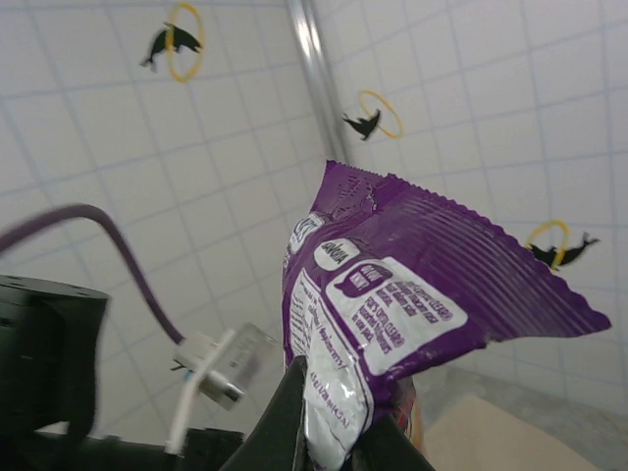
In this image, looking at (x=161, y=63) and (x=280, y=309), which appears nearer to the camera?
(x=161, y=63)

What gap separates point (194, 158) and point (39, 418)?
451 mm

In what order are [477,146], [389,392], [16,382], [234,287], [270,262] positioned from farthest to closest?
1. [270,262]
2. [234,287]
3. [477,146]
4. [16,382]
5. [389,392]

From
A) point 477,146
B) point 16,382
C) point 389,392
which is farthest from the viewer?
point 477,146

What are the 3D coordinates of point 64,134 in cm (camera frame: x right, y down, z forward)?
(-30.5, -12.2, 45.8)

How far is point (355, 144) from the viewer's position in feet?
2.37

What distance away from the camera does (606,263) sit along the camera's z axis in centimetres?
49.8

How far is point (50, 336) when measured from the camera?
16.5 cm

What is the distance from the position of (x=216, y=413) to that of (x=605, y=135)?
65.4cm

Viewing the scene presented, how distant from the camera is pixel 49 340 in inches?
6.49

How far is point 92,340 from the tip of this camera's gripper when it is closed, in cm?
14.2

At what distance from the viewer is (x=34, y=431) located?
16.3 cm

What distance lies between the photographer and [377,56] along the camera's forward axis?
2.033ft

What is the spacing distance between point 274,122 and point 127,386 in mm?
459

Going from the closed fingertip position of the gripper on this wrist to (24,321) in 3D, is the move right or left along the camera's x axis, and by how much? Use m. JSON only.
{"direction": "left", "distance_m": 0.125}

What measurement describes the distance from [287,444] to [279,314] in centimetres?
62.7

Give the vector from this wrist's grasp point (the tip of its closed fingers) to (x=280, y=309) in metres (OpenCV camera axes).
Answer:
(-0.068, 0.094, 0.578)

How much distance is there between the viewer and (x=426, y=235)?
0.08 meters

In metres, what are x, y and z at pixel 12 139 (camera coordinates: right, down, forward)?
(-0.343, -0.108, 0.426)

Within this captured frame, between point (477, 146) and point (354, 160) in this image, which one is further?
point (354, 160)

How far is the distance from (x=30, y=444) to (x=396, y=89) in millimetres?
612

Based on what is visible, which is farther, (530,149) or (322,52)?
(322,52)

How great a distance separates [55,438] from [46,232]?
350mm

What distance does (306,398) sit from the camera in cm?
7.0

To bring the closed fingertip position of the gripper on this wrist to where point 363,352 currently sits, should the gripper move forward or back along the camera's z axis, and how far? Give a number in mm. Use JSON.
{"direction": "back", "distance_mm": 28}

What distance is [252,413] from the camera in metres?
0.64

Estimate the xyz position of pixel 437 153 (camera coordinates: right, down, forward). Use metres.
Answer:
(0.190, -0.132, 0.611)
